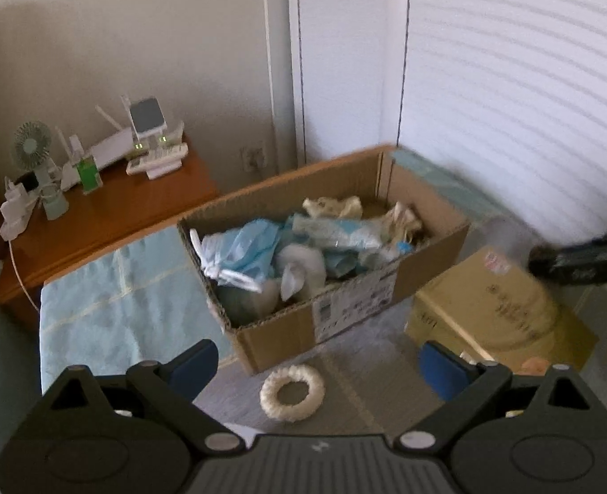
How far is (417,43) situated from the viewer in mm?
419

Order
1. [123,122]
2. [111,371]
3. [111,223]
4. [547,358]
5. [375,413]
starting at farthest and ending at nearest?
1. [123,122]
2. [111,223]
3. [111,371]
4. [375,413]
5. [547,358]

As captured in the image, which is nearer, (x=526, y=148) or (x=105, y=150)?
(x=526, y=148)

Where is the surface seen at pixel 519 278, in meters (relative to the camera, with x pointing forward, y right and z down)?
(0.222, 0.171, 0.023)

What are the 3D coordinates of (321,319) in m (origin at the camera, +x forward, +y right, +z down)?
(0.237, 0.013, 0.053)

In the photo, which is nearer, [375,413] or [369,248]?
[375,413]

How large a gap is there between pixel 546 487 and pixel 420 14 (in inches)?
21.24

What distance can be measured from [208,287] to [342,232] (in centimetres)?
11.4

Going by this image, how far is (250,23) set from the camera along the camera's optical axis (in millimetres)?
750

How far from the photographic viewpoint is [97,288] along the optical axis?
0.324 m

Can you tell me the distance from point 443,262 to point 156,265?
0.978 feet

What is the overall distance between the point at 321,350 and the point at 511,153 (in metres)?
0.344

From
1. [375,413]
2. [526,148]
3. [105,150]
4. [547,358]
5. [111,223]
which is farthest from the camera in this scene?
[105,150]

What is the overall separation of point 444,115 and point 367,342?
0.364 m

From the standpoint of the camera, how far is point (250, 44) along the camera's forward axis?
788 mm

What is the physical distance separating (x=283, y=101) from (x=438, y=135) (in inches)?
23.31

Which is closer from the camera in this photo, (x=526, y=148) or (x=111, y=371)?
(x=111, y=371)

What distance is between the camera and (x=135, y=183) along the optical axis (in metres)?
0.610

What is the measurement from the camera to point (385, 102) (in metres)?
0.533

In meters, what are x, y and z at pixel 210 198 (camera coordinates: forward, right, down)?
(0.553, -0.161, -0.083)

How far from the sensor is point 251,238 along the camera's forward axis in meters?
0.236

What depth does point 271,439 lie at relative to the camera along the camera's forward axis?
0.194ft

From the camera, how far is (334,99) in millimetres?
749
